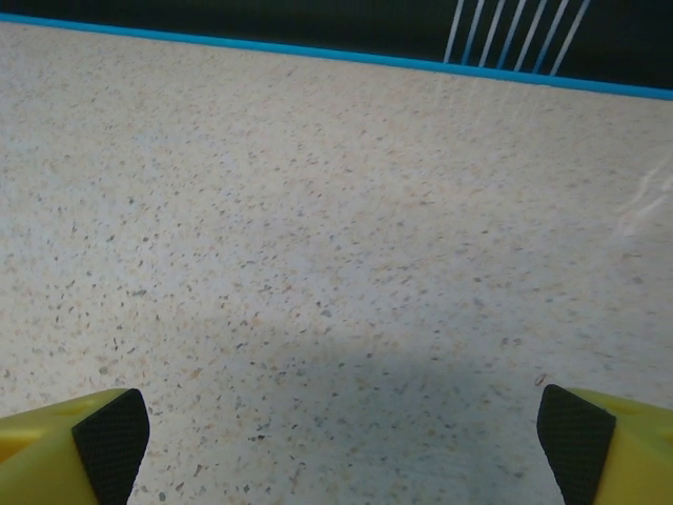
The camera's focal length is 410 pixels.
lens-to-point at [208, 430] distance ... 179mm
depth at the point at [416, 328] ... 216mm
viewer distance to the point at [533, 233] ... 263mm
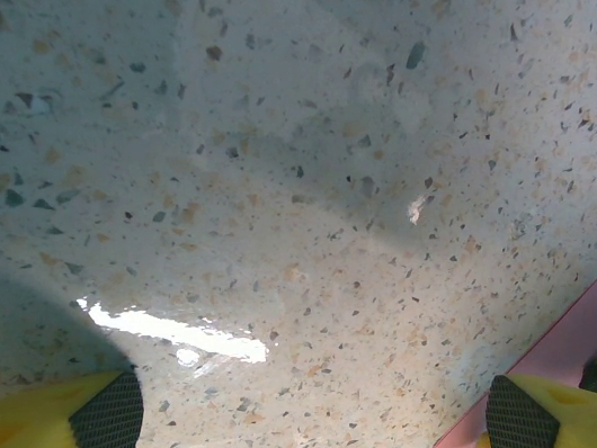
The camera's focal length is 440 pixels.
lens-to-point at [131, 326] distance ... 87mm
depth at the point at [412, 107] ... 94mm
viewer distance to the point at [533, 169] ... 117mm
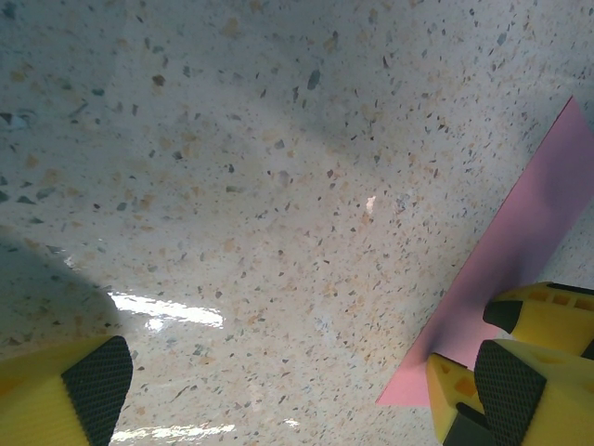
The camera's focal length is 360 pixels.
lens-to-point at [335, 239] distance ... 129mm
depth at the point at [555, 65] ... 160mm
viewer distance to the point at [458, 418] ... 165mm
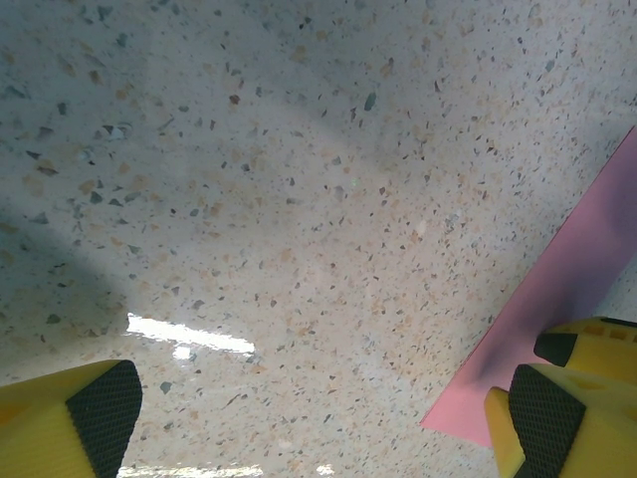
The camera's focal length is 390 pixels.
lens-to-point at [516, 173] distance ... 163mm
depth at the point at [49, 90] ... 77mm
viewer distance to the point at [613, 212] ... 221mm
